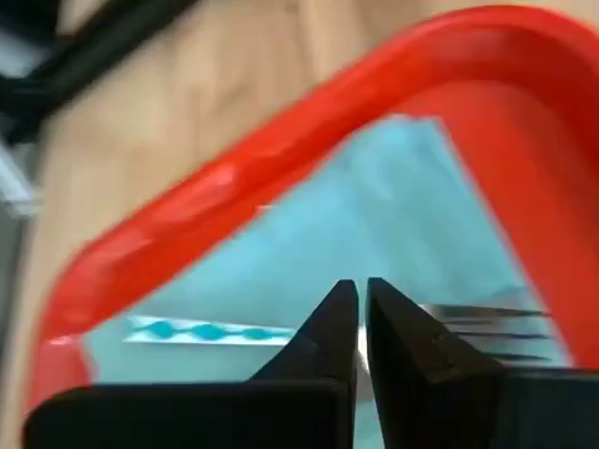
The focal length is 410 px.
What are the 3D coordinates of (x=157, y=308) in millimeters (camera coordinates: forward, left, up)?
(234, 80, -48)

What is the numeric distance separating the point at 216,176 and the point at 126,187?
118mm

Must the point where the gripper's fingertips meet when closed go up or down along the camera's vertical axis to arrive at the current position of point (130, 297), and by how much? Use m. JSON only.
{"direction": "down", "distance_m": 0.027}

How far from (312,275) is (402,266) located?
0.140ft

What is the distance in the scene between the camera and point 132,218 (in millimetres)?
250

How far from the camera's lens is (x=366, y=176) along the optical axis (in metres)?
0.176

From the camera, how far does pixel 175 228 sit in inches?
9.68

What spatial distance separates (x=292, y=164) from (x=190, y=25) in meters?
0.188

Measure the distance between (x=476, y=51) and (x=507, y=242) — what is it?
0.081 metres

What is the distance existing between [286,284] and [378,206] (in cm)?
5.6

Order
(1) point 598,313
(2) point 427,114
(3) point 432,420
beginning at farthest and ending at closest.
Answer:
(2) point 427,114, (1) point 598,313, (3) point 432,420

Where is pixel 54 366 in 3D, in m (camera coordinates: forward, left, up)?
(0.265, 0.156, -0.090)

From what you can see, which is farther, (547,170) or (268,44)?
(268,44)

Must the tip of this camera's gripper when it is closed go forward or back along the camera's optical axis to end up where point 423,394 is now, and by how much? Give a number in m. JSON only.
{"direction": "back", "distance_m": 0.049}

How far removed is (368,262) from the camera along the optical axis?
166 mm

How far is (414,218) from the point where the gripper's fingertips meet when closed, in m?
0.062

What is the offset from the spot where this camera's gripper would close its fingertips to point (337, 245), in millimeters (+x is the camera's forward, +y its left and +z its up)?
(70, -1, 10)

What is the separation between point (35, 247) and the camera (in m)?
0.365

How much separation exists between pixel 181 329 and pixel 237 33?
0.200m

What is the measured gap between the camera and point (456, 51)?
167mm

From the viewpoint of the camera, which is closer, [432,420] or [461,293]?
[432,420]

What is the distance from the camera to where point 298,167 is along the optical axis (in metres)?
0.212

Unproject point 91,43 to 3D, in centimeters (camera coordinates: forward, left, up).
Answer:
(38.0, 19.0, 16.7)

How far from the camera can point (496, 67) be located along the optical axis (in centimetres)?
16.1

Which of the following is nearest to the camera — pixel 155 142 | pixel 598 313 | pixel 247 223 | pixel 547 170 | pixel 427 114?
pixel 598 313

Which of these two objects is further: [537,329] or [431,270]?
[431,270]

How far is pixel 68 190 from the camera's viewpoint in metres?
0.361
